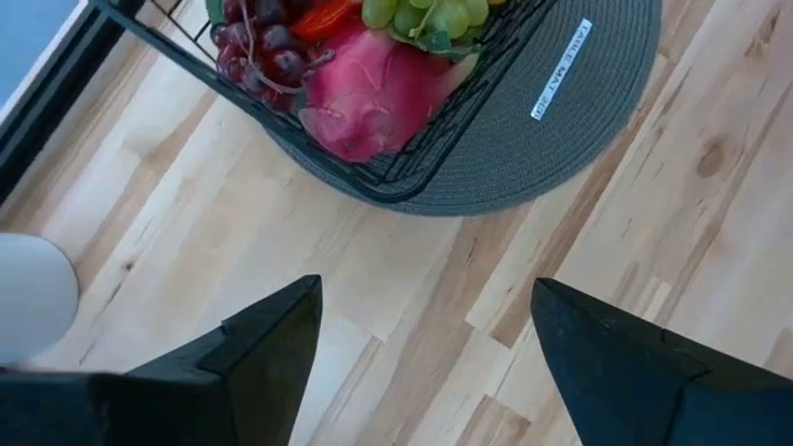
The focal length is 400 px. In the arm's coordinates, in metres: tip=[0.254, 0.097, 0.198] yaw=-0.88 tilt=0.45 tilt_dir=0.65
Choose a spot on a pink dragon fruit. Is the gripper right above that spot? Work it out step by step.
Pink dragon fruit: pixel (378, 91)
Going straight down, the gripper lands at: (408, 276)
Offset right in the picture ~ -0.021 m
Offset up in the picture ~ 0.113 m
Picture right, in the arm's axes = (cos(yaw), sin(yaw)) = (cos(-0.88), sin(-0.88)) = (0.637, -0.771)
Picture up, in the arm's axes = (-sin(yaw), cos(yaw)) = (0.771, 0.637)
Move = offset right * picture right + offset up * picture up = -0.021 * (0.637, -0.771) + 0.113 * (0.771, 0.637) = (0.074, 0.088) m
Target = tip + move = (0.254, 0.097) + (0.074, 0.088) = (0.328, 0.185) m
Length of the move = sqrt(0.074**2 + 0.088**2) = 0.115 m
Lined up (within 0.02 m)? 0.115 >= 0.02, so no
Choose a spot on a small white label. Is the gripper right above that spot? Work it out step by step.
Small white label: pixel (568, 57)
Going straight down, the gripper lands at: (408, 276)
Offset right in the picture ~ 0.137 m
Offset up in the picture ~ 0.183 m
Picture right, in the arm's axes = (cos(yaw), sin(yaw)) = (cos(-0.88), sin(-0.88)) = (0.637, -0.771)
Picture up, in the arm's axes = (-sin(yaw), cos(yaw)) = (0.771, 0.637)
Move = offset right * picture right + offset up * picture up = 0.137 * (0.637, -0.771) + 0.183 * (0.771, 0.637) = (0.228, 0.011) m
Target = tip + move = (0.254, 0.097) + (0.228, 0.011) = (0.482, 0.108) m
Length of the move = sqrt(0.228**2 + 0.011**2) = 0.228 m
Lined up (within 0.02 m)? 0.228 >= 0.02, so no
